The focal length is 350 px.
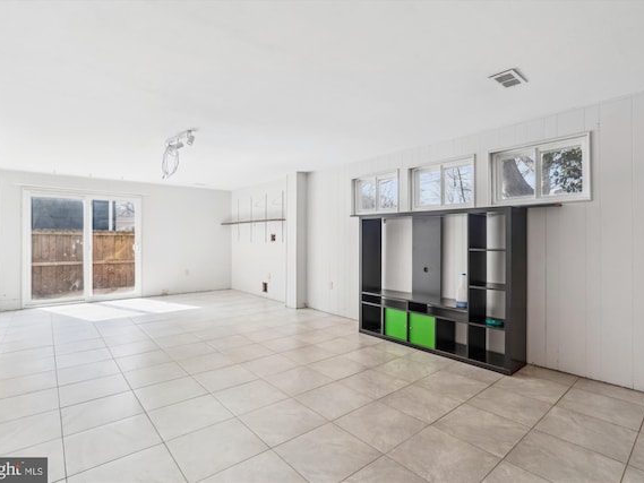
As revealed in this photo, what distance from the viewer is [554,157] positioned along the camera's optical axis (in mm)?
3466

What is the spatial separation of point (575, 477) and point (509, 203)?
2.62 meters

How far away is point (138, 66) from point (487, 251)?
3670 mm

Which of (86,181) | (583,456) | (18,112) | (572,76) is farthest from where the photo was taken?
(86,181)

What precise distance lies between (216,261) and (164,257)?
4.04 feet

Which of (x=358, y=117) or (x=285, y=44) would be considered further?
(x=358, y=117)

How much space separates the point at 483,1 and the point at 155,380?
3803 millimetres

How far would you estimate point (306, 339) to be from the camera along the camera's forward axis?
14.8 ft

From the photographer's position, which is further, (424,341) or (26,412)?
(424,341)

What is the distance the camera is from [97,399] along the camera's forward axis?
9.47 feet

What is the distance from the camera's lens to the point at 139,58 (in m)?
2.42

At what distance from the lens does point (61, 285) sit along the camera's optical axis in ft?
22.9

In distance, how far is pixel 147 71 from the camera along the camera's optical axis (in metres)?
2.61

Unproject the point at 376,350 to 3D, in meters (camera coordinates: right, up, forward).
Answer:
(0.66, -1.30, 4.13)

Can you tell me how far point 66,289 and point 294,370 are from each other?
595cm

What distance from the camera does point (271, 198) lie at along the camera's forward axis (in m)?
7.54

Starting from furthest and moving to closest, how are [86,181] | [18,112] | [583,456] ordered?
1. [86,181]
2. [18,112]
3. [583,456]

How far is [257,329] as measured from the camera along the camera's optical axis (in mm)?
5056

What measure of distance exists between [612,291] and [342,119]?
3.00m

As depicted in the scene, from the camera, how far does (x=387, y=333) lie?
453cm

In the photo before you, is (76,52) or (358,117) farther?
(358,117)

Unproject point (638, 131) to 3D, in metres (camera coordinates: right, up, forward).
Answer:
(2.71, 0.94, 2.89)

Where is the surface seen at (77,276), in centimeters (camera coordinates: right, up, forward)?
(-490, -71, 711)
